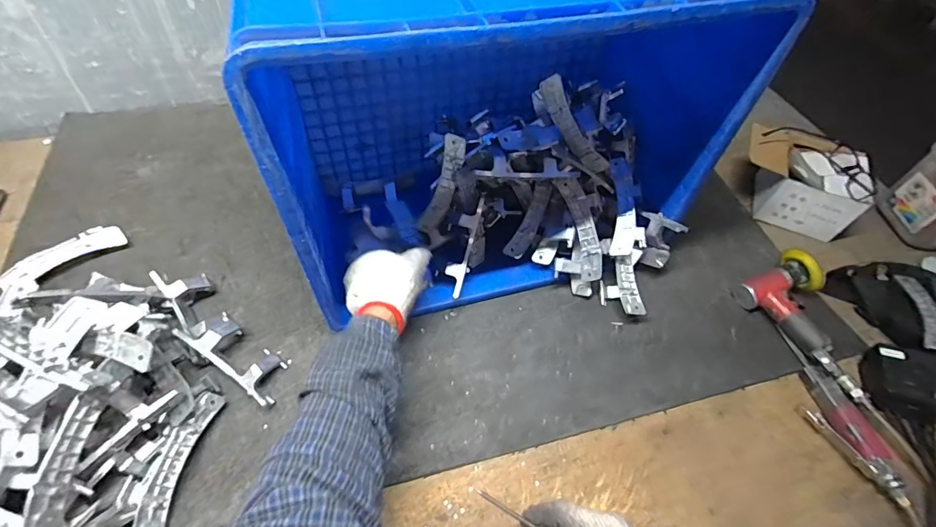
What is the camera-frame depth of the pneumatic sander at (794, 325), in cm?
63.9
